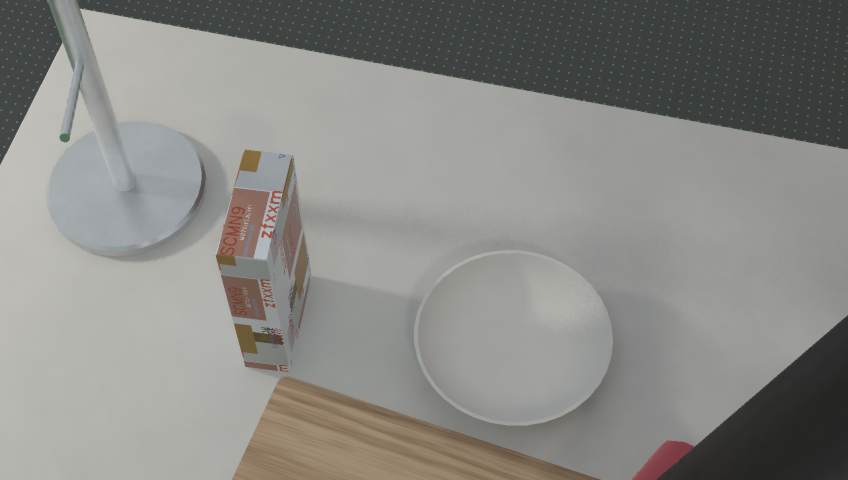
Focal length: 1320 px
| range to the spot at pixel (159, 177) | 115.8 centimetres |
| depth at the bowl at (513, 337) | 108.2 centimetres |
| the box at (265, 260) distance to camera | 92.3 centimetres |
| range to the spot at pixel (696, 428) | 104.2 centimetres |
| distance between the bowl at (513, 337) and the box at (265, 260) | 25.2 centimetres |
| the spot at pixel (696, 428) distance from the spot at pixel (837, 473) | 41.6 centimetres |
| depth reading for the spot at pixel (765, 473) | 66.7 centimetres |
